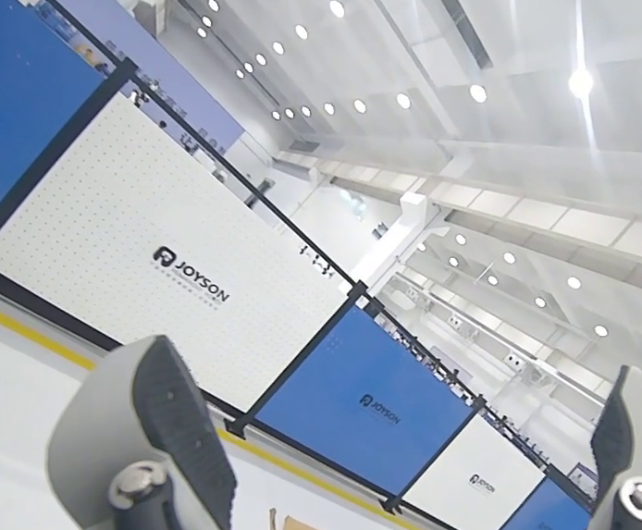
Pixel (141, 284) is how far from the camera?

7.9ft

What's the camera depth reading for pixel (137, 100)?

7.3ft

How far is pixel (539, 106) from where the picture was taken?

31.1ft

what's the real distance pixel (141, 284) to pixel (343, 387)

4.5ft

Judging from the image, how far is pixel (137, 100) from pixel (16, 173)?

2.0ft

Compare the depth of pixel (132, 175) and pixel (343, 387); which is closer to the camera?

pixel (132, 175)

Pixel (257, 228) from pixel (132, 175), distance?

2.0ft

